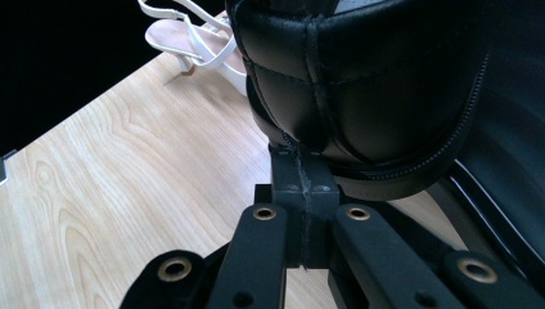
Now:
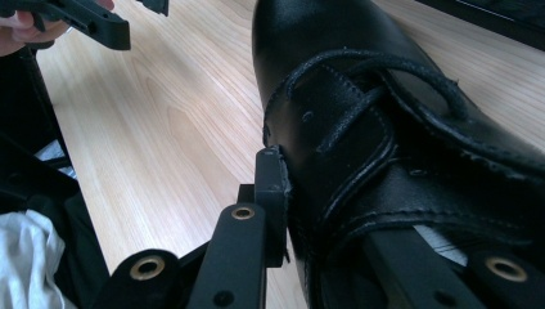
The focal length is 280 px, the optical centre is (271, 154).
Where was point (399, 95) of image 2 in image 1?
out of view
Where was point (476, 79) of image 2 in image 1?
out of view
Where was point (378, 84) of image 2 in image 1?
out of view
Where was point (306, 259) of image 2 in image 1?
on the gripper
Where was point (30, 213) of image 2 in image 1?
out of view
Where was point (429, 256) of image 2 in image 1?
on the gripper
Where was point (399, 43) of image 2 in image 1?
out of view
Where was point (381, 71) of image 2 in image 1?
out of view
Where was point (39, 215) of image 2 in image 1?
out of view
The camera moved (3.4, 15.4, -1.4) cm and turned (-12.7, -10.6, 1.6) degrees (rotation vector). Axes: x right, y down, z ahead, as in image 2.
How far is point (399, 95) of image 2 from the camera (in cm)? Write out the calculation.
In image 1: out of view, so can't triangulate
Estimated depth ≈ 8.3 cm
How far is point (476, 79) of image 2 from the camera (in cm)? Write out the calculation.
In image 1: out of view, so can't triangulate
Estimated depth ≈ 17.9 cm
